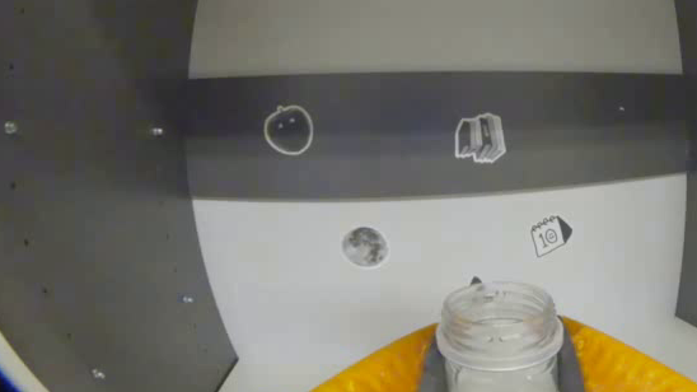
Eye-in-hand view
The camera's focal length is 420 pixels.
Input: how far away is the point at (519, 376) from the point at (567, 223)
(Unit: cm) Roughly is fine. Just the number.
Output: 29
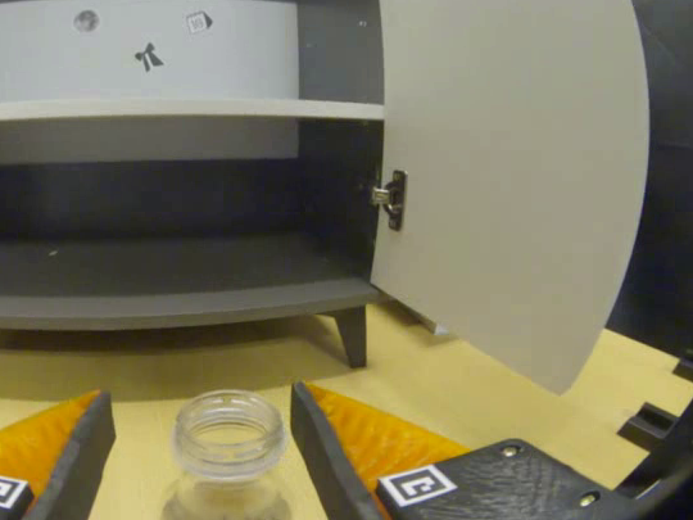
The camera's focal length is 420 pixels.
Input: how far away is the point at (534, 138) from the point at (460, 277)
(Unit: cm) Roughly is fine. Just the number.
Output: 14
